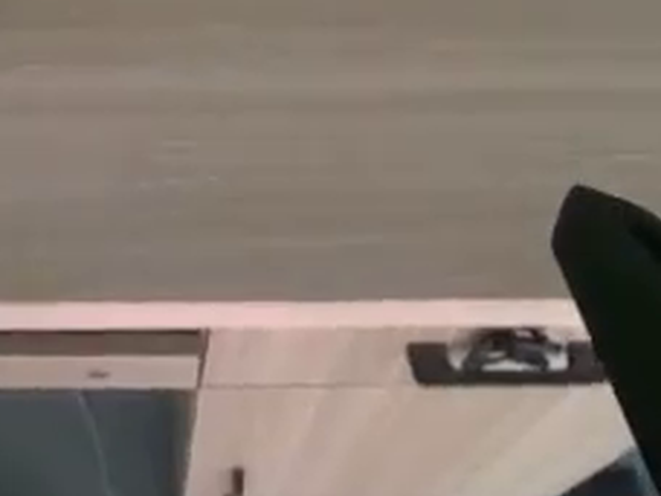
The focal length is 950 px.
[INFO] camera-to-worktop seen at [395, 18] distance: 539 mm
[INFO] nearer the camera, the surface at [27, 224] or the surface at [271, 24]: the surface at [27, 224]
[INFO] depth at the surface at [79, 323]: 431 mm
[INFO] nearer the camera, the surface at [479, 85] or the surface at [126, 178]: the surface at [126, 178]
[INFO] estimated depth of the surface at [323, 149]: 487 mm
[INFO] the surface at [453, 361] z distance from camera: 551 mm
